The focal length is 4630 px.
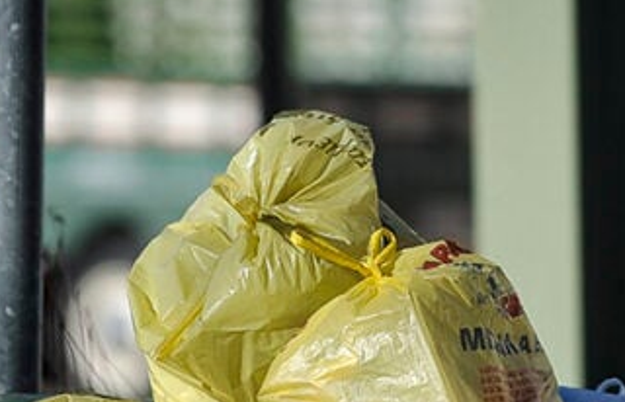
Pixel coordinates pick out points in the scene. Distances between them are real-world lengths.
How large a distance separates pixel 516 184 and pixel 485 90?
28cm

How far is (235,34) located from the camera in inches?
1438

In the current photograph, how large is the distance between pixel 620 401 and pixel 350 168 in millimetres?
559

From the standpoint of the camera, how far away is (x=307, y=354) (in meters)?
6.59

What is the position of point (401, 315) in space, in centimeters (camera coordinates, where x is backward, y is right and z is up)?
(-652, 13, -16)

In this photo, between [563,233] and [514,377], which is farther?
[563,233]

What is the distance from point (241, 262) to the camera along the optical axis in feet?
22.5

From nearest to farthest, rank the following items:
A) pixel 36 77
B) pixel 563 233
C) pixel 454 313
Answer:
pixel 454 313 → pixel 36 77 → pixel 563 233

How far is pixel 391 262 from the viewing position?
6.86 m

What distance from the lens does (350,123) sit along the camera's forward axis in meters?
7.56

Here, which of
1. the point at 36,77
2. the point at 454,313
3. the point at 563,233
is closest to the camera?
the point at 454,313

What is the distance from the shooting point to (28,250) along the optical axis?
26.8 ft

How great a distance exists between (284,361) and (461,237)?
3349 cm

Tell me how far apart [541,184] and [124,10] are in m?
22.9

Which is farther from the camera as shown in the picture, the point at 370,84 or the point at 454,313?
the point at 370,84

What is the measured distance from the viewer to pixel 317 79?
38917 mm

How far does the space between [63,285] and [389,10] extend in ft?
93.2

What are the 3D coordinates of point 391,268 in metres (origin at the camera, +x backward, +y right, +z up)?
(-6.83, 0.12, -0.10)

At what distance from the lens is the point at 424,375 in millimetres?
6413

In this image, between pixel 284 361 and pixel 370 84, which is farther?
pixel 370 84

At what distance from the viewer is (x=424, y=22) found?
39647 mm

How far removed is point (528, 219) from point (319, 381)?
655 cm

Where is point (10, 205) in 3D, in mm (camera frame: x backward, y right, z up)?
(-8100, -526, -9)
